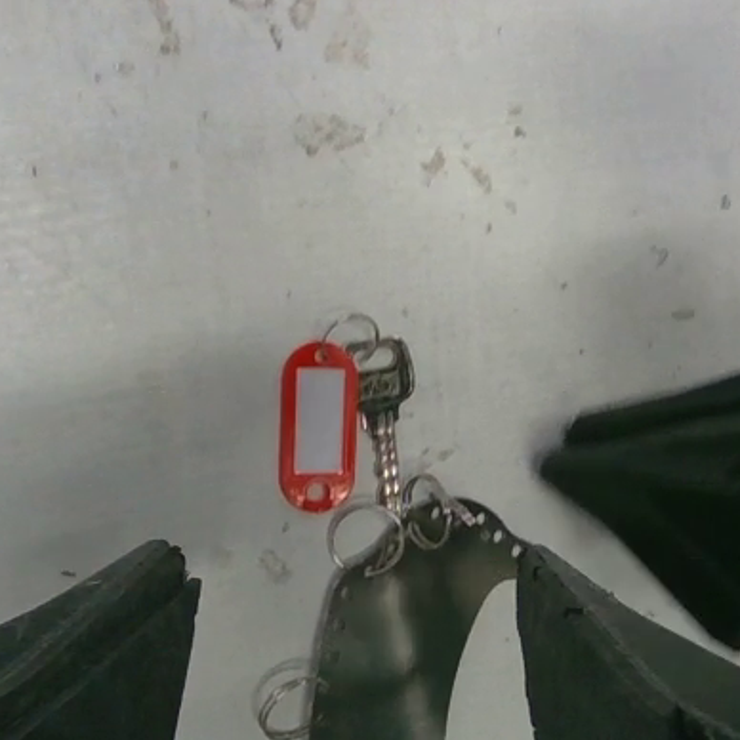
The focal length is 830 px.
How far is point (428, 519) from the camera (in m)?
0.261
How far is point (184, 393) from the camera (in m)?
0.221
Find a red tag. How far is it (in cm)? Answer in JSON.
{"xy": [323, 372], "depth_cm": 23.5}
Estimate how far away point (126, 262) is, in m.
0.210
